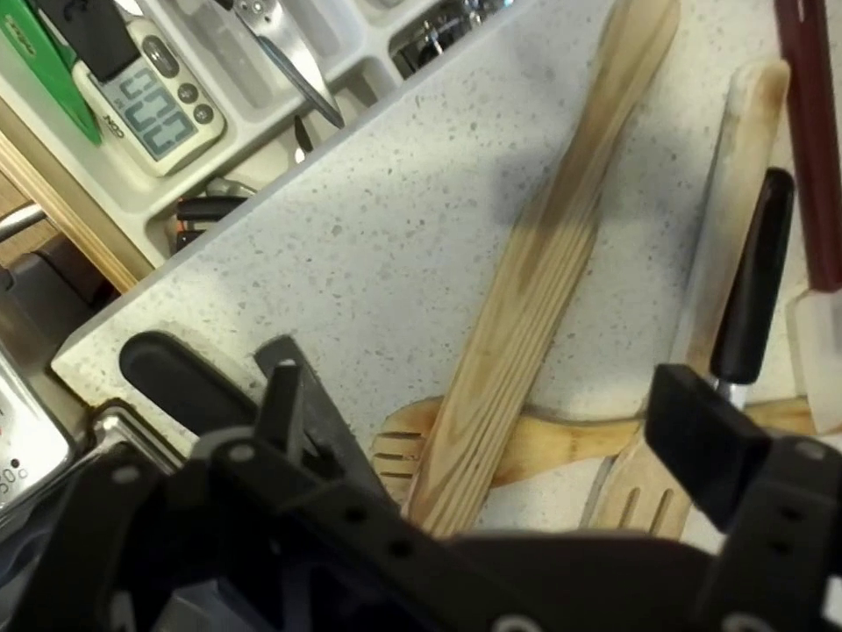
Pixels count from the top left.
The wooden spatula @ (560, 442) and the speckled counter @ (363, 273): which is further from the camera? The wooden spatula.
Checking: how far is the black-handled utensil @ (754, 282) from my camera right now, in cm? 33.0 cm.
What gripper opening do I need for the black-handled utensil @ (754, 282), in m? 0.022 m.
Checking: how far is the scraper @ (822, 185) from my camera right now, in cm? 32.3 cm.
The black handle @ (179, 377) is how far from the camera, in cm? 29.5 cm.
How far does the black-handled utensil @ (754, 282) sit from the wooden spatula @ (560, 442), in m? 0.129 m.
